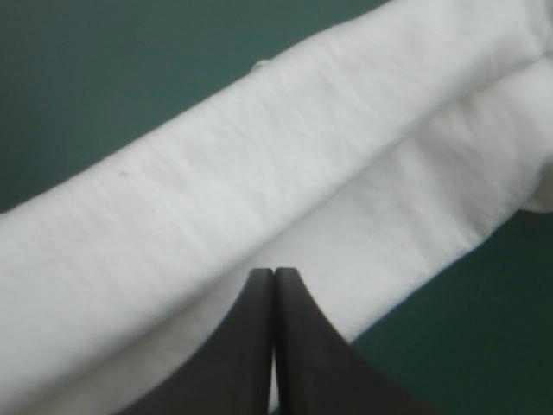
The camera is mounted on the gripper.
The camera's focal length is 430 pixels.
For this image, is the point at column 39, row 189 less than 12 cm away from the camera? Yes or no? no
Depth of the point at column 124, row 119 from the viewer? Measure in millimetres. approx. 176 mm
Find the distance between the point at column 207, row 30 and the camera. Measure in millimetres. approx. 192 mm
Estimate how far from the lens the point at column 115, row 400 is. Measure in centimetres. approx. 15.8 cm
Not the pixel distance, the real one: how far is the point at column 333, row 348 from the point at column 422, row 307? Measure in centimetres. approx. 13.9 cm
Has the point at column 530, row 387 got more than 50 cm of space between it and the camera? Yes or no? no
